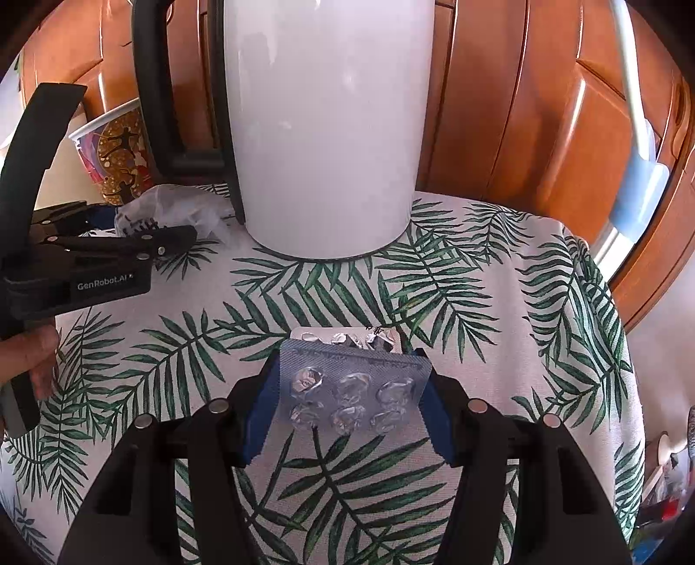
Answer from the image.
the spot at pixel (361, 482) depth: 3.8 in.
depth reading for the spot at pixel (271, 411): 3.6 in.
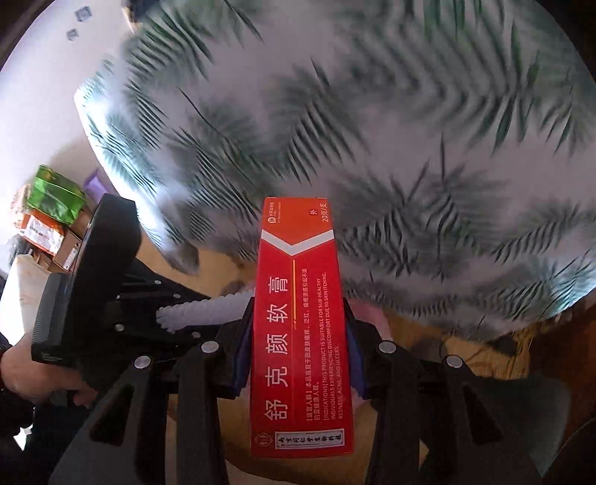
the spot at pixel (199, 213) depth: 13.9 in.
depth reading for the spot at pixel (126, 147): 10.0 in.
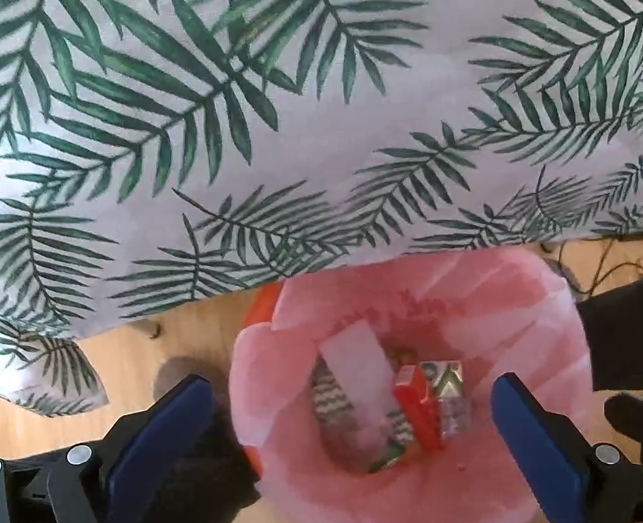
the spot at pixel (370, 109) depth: 5.6 in.
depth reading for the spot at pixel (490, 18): 4.1 in.
